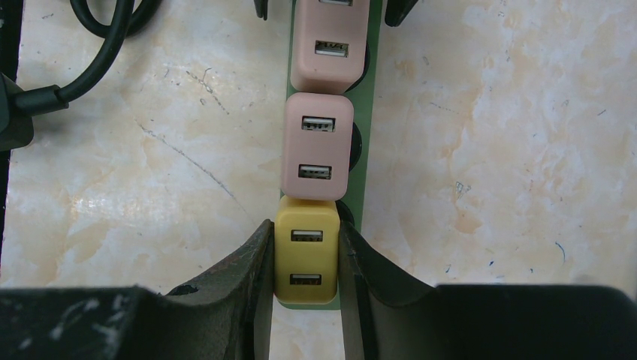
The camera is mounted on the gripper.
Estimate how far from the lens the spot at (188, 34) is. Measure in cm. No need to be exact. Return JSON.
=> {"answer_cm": 18}
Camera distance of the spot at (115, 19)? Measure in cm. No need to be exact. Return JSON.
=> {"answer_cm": 15}
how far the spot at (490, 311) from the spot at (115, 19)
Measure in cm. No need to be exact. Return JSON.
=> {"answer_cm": 19}
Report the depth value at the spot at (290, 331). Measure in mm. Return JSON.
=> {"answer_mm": 215}
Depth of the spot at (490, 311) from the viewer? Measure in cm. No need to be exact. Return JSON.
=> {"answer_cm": 3}
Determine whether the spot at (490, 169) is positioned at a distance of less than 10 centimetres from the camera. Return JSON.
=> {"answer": false}
